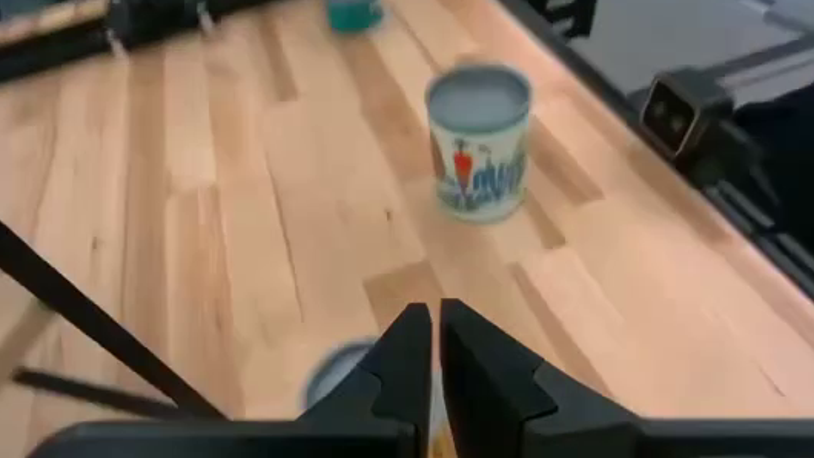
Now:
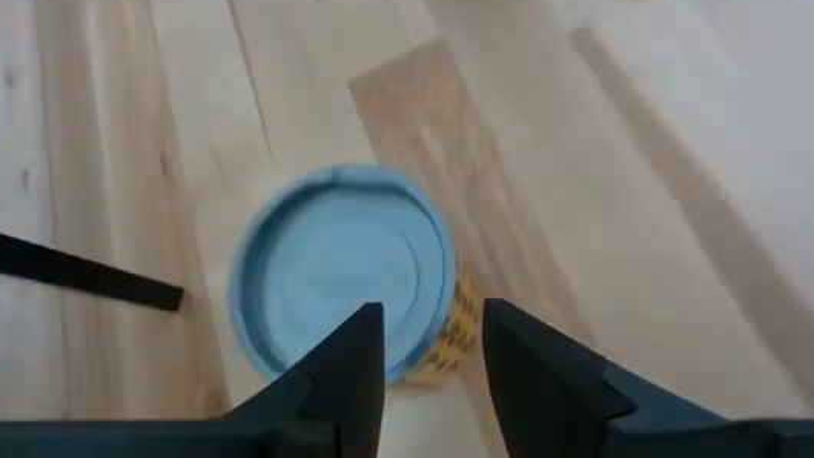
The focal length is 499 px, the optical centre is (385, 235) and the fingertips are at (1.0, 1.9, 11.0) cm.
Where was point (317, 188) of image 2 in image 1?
[346, 351]
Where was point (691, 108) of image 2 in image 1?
[583, 323]
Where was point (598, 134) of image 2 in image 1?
[526, 332]
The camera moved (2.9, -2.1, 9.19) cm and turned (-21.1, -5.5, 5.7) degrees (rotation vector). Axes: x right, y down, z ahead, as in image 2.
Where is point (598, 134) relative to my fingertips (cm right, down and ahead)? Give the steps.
Same point in image 1: (526, 332)
Lens distortion: small, but there's too little parallax to triangulate reliably
Depth ≈ 17.4 cm
Right of the camera = (x - centre x) * depth / focal length = (598 - 385) * 17.4 / 499 = 7.4 cm
Down from the camera = (y - centre y) * depth / focal length = (134 - 235) * 17.4 / 499 = -3.5 cm
Offset = (right, down, depth) - fingertips = (7.4, -3.5, 17.4) - (1.0, 1.9, 11.0) = (6.4, -5.4, 6.4) cm
Between the fingers? no
